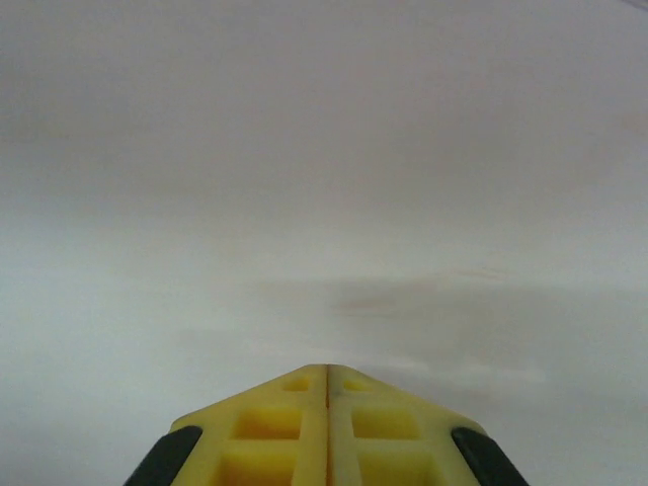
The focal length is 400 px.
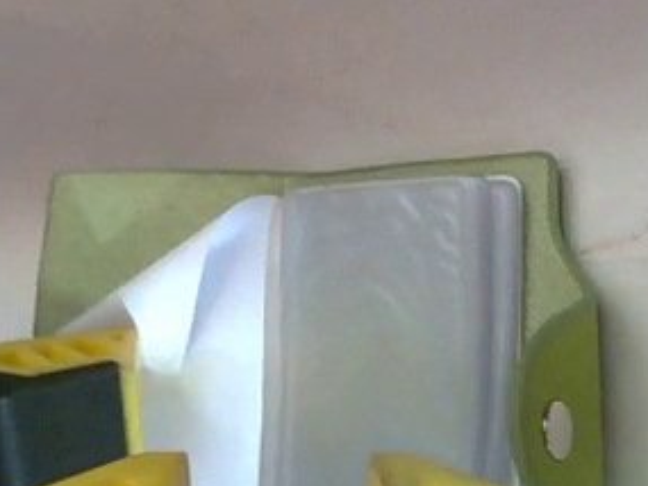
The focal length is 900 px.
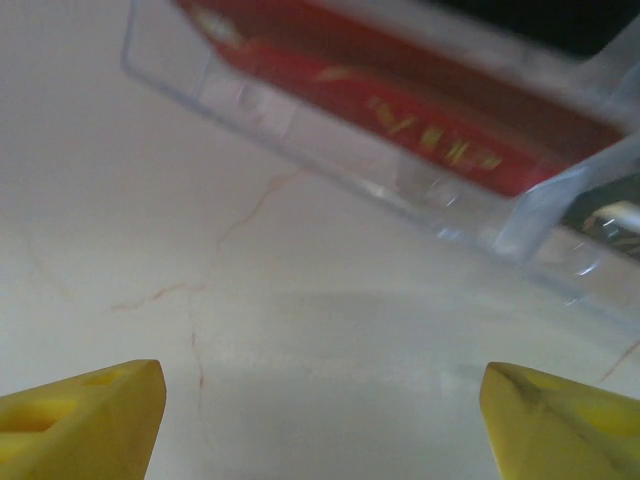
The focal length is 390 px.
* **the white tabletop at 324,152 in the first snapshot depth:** 0.107 m.
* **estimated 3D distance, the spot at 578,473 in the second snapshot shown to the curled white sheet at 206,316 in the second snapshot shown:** 0.106 m.
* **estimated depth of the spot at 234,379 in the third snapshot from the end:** 0.131 m.
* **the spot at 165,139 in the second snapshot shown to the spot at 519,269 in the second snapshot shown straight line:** 0.152 m.
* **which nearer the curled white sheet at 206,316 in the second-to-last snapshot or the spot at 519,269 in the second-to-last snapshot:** The spot at 519,269 in the second-to-last snapshot.
